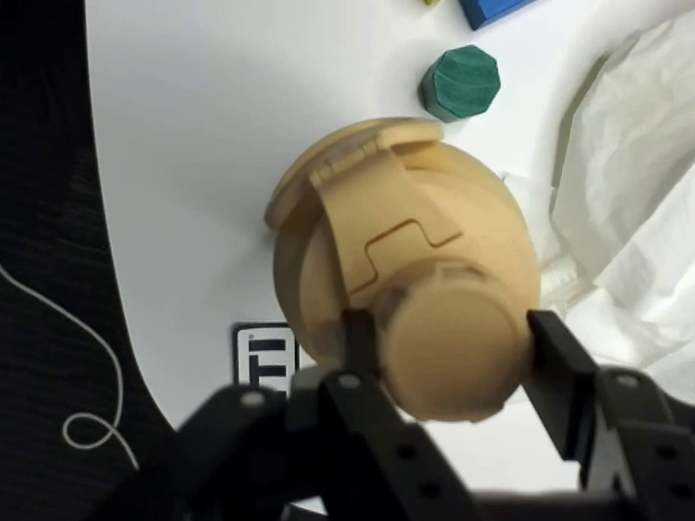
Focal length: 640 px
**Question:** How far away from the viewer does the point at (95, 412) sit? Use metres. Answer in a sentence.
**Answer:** The point at (95, 412) sits 1.297 metres from the camera.

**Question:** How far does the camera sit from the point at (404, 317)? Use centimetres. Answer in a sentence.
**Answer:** The point at (404, 317) lies at roughly 15.2 centimetres from the camera.

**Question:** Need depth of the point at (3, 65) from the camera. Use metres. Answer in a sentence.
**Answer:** Measured from the camera, the point at (3, 65) is 1.176 metres away.

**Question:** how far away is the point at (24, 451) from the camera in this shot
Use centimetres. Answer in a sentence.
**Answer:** The depth of the point at (24, 451) is 130.3 centimetres.

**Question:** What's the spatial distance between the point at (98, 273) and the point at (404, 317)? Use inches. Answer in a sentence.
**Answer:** As the crow flies, the point at (98, 273) to the point at (404, 317) is 47.7 inches.

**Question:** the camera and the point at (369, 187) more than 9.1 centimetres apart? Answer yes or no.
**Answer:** yes

